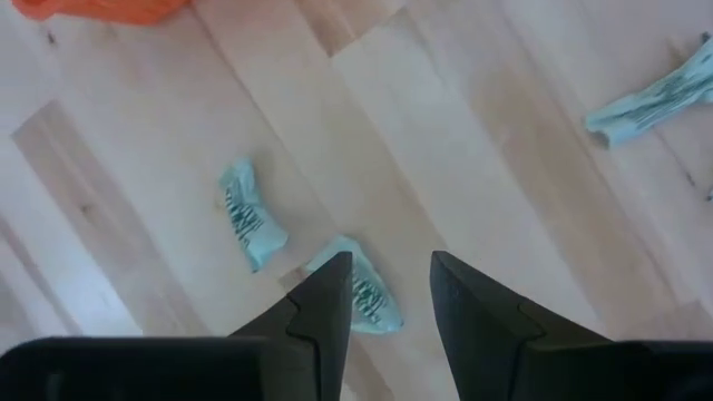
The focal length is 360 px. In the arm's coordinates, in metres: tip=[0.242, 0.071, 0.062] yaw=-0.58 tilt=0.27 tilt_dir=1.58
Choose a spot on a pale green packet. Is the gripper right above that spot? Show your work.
Pale green packet: at (261, 234)
Going straight down, the gripper lands at: (400, 218)
Offset right in the image ≈ -0.073 m
Offset up in the image ≈ -0.009 m
Image right, in the arm's axes = (cos(yaw), sin(yaw)) = (cos(-0.58), sin(-0.58)) = (0.836, -0.548)
Image up, in the arm's axes = (-sin(yaw), cos(yaw)) = (0.548, 0.836)
Move = offset right × image right + offset up × image up = -0.073 × (0.836, -0.548) + (-0.009) × (0.548, 0.836) = (-0.066, 0.032) m
New position = tip + move = (0.242, 0.071) + (-0.066, 0.032) = (0.176, 0.103) m
Length of the move = √((-0.066)² + 0.032²) = 0.073 m
Lined up (within 0.02 m)? 0.073 ≥ 0.02, so no
